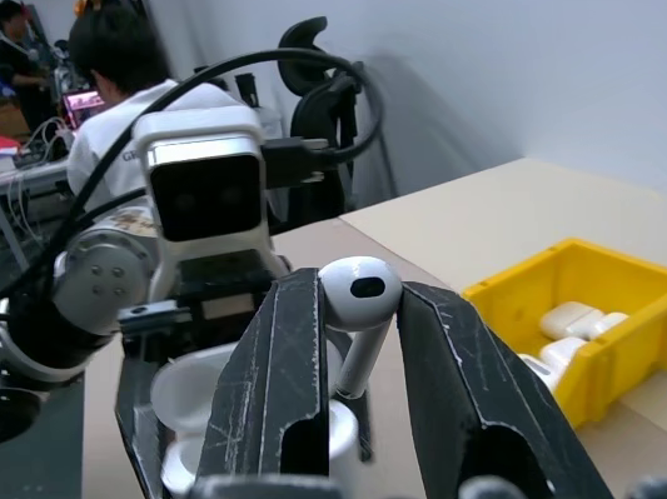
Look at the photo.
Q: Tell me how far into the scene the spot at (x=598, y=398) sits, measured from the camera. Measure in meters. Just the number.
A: 0.319
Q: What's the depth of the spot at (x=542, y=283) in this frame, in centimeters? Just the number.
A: 42.4
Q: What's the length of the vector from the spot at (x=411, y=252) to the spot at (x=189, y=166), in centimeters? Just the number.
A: 49.0
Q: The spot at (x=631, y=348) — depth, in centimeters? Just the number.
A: 32.6
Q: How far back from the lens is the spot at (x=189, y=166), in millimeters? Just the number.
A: 175
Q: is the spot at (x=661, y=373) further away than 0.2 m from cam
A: Yes
